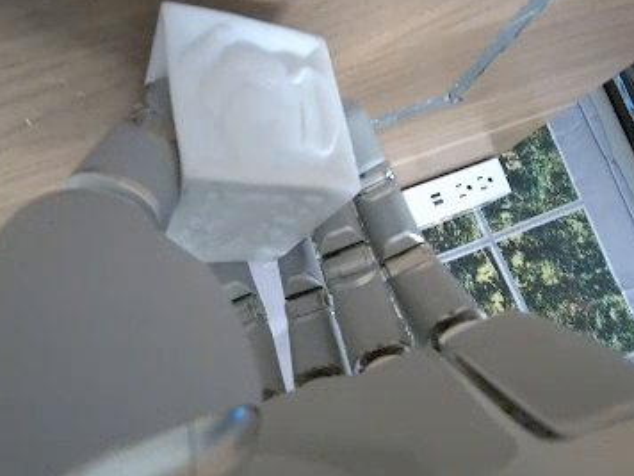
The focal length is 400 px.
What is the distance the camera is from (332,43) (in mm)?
178

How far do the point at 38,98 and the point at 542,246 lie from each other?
0.64 metres

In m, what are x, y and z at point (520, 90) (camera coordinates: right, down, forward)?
(0.156, -0.104, 0.350)

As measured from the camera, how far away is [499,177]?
1.798ft

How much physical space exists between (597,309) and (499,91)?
42.1 centimetres

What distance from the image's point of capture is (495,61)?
272 millimetres

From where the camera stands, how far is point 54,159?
15.9 cm

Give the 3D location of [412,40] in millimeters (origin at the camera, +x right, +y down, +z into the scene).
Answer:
(43, -85, 205)

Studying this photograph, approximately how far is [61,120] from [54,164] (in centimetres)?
3.1

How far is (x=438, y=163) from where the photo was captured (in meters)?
0.47

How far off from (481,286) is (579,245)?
0.15m

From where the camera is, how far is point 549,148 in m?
0.65

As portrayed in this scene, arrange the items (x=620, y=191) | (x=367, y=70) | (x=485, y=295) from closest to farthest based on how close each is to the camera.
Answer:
(x=367, y=70)
(x=485, y=295)
(x=620, y=191)

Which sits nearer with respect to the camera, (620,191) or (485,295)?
(485,295)

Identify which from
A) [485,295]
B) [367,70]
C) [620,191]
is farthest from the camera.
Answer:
[620,191]

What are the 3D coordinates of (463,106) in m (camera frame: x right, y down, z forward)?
(0.105, -0.088, 0.323)

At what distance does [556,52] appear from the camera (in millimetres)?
305

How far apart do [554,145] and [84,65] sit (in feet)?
2.21

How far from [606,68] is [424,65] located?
253 millimetres

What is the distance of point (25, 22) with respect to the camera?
4.07 inches

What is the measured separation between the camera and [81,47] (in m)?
0.12
